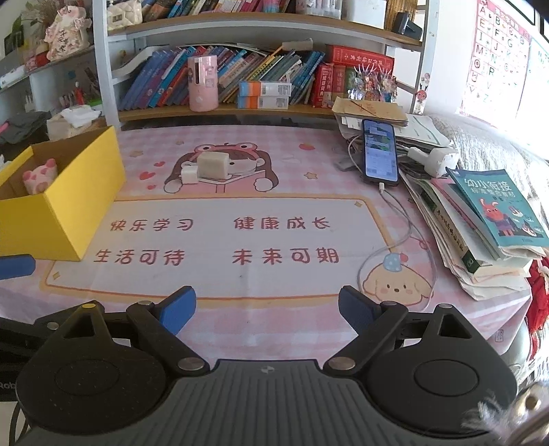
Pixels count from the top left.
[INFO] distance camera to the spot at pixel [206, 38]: 69.1 centimeters
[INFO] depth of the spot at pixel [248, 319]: 25.4 centimeters
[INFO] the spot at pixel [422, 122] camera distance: 55.8 centimeters
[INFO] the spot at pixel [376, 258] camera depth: 32.2 centimeters
